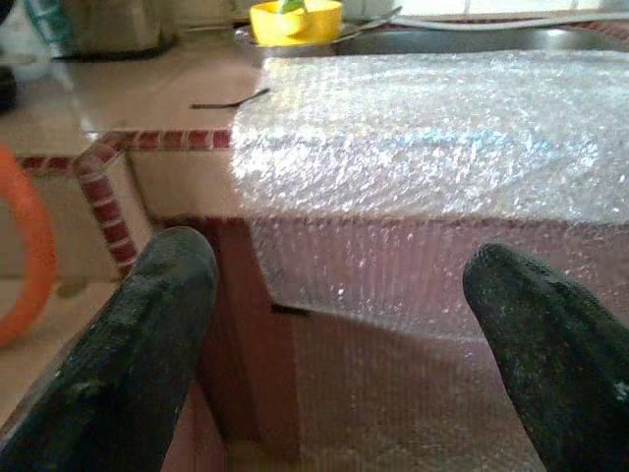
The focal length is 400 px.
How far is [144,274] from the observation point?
3.06 inches

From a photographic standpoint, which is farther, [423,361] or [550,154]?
[423,361]

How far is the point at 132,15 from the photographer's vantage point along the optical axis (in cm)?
50.6

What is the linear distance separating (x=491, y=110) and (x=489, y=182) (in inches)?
2.22

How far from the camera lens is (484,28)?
68.5cm

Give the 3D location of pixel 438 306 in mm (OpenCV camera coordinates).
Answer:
(123, 70, 402)

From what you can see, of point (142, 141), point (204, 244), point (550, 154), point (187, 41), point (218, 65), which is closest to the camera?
point (204, 244)

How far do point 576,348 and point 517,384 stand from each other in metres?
0.019

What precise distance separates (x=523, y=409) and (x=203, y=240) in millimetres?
78

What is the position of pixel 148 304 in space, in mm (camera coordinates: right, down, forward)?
(-29, 12, 69)

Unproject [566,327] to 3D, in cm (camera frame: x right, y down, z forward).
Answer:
(4.2, 1.5, 6.7)

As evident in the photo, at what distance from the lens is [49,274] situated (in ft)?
0.872

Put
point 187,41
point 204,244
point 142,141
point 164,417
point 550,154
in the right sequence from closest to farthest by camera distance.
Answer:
point 164,417
point 204,244
point 550,154
point 142,141
point 187,41

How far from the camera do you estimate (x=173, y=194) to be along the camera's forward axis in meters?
0.341

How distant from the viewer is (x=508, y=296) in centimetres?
8.5

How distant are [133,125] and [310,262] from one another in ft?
0.632

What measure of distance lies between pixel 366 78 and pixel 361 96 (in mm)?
44

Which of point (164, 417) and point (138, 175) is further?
point (138, 175)

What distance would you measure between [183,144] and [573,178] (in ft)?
0.953

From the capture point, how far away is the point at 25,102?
0.401 metres

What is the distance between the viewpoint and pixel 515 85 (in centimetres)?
32.8

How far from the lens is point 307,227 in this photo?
0.331m

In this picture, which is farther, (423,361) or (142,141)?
(423,361)
